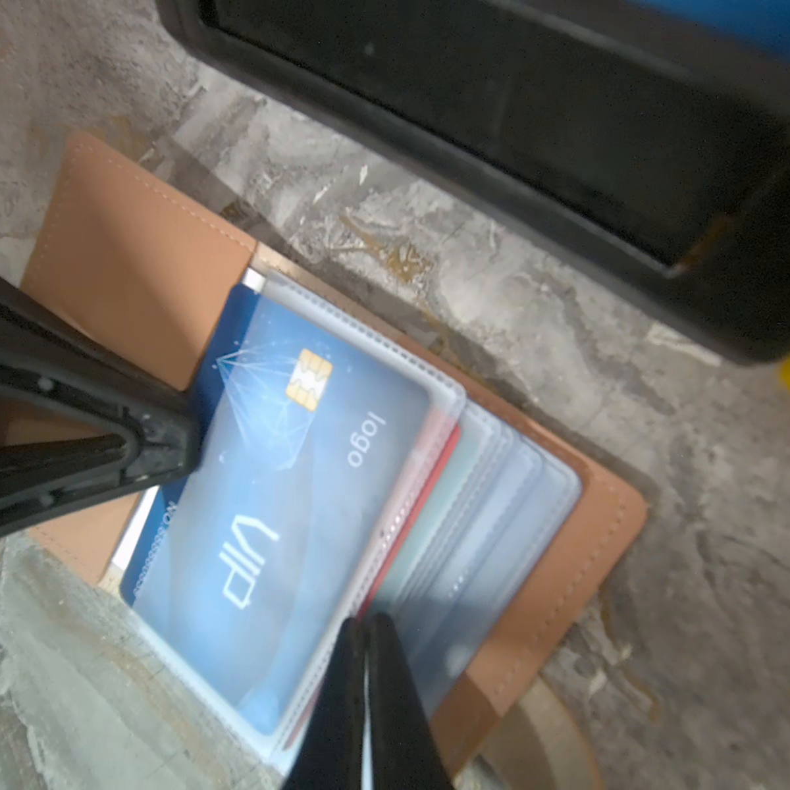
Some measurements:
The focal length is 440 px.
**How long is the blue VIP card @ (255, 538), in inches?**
It measures roughly 3.3 inches.

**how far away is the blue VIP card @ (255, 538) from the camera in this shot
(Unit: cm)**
Roughly 10.3 centimetres from the viewpoint.

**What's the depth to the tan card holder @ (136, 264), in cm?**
The depth is 11.5 centimetres.

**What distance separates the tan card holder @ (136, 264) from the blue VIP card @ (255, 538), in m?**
Close to 0.073 metres.

